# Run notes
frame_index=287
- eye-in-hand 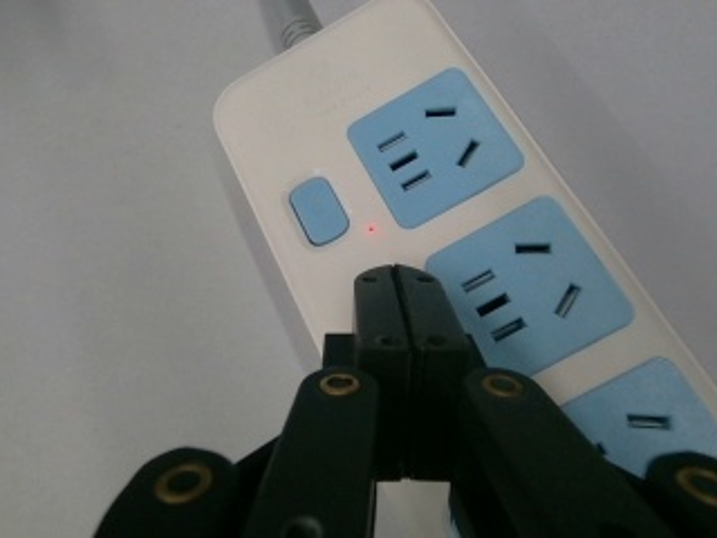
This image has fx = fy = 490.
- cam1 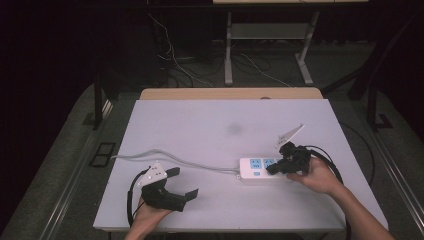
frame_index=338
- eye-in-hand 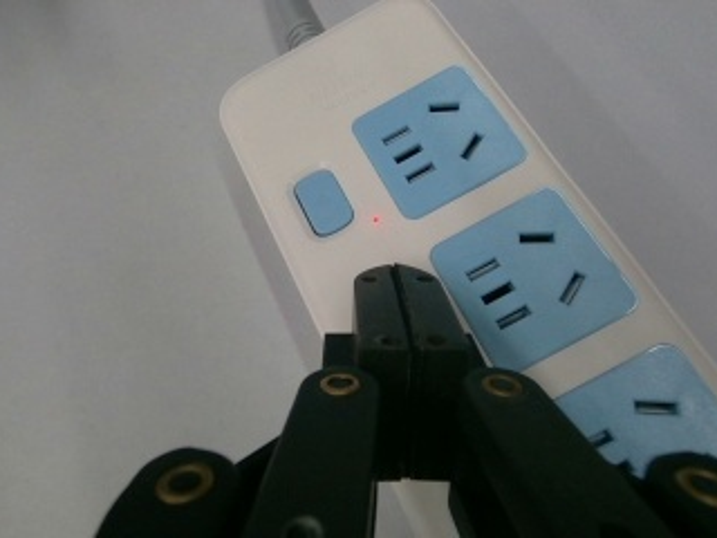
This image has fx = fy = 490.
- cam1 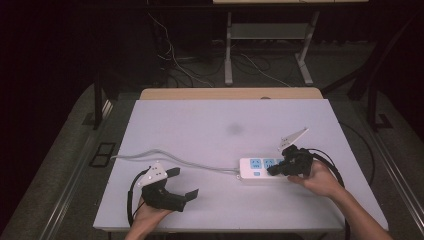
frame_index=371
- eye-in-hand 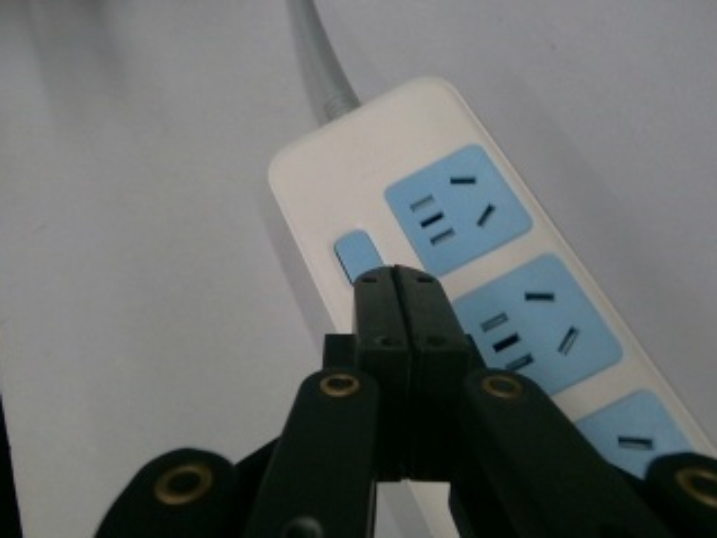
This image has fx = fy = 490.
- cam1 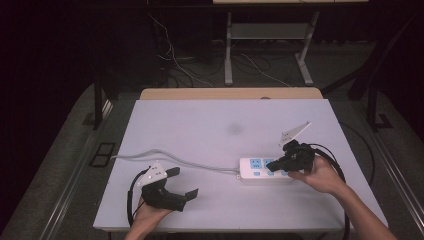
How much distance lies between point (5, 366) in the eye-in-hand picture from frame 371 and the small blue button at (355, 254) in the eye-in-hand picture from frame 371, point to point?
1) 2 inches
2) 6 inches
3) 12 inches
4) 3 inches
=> 2
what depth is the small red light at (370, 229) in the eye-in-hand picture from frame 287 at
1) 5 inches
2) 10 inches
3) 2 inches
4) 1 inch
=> 1
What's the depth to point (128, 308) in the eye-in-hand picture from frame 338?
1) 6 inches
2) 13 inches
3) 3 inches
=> 1
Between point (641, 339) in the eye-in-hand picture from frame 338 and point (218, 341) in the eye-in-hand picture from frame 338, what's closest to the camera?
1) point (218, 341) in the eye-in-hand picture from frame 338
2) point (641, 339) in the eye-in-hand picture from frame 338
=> 2
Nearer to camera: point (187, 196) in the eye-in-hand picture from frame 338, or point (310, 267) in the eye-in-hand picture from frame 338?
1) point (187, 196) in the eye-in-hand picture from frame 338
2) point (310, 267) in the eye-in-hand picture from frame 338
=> 2
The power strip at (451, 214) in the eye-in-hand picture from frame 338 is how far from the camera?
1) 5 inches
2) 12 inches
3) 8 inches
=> 1
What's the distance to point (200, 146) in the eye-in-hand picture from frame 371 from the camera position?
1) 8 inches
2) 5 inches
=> 1
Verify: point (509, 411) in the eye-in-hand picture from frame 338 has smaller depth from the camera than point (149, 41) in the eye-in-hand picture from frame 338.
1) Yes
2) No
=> 1
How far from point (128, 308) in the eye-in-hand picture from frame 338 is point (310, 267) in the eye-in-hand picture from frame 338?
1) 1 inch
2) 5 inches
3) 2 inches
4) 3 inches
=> 4
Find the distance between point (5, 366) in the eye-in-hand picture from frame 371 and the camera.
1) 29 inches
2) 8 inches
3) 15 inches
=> 2
